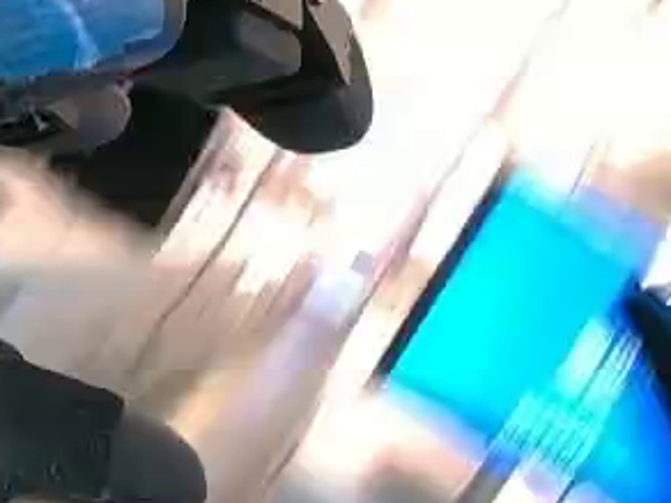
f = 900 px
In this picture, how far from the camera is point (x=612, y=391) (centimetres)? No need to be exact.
111 centimetres
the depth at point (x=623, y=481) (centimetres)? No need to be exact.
111 centimetres
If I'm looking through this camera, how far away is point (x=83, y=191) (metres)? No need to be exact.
1.73 metres
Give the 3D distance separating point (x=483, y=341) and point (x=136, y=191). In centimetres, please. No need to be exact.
86 centimetres
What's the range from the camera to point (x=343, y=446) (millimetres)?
1245 millimetres
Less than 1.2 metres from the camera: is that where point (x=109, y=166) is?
no
